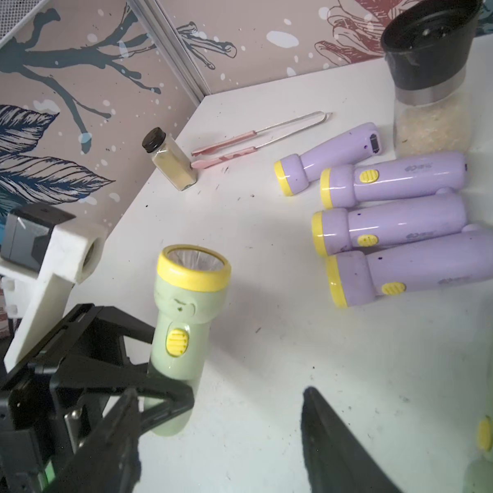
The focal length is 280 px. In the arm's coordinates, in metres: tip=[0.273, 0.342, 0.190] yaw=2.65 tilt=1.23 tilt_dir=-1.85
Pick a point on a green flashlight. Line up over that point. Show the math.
Green flashlight: at (194, 271)
Spot straight below the gripper: (340, 455)
Gap right in the image ≈ -0.024 m
Gap up in the image ≈ 0.066 m
Image right, in the arm's axes = (cos(yaw), sin(yaw)) = (cos(2.65), sin(2.65)) = (-0.882, 0.472)
Image up, in the arm's axes = (-sin(yaw), cos(yaw)) = (-0.472, -0.882)
Move = gap right × image right + gap up × image up = -0.024 × (-0.882, 0.472) + 0.066 × (-0.472, -0.882) = (-0.010, -0.070) m
Target = tip + move = (0.273, 0.342) + (-0.010, -0.070) = (0.263, 0.272) m
Distance to move = √((-0.010)² + (-0.070)²) = 0.071 m
Lined up already (within 0.02 m)? 0.071 ≥ 0.02, so no
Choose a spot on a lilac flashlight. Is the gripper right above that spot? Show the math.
Lilac flashlight: at (350, 148)
Spot straight below the gripper: (340, 455)
Gap right in the image ≈ 0.089 m
Gap up in the image ≈ 0.263 m
Image right, in the arm's axes = (cos(yaw), sin(yaw)) = (cos(2.65), sin(2.65)) = (-0.882, 0.472)
Image up, in the arm's axes = (-sin(yaw), cos(yaw)) = (-0.472, -0.882)
Move = gap right × image right + gap up × image up = 0.089 × (-0.882, 0.472) + 0.263 × (-0.472, -0.882) = (-0.203, -0.190) m
Target = tip + move = (0.273, 0.342) + (-0.203, -0.190) = (0.070, 0.152) m
Distance to move = √((-0.203)² + (-0.190)²) = 0.278 m
Lined up (within 0.02 m)? 0.278 ≥ 0.02, so no
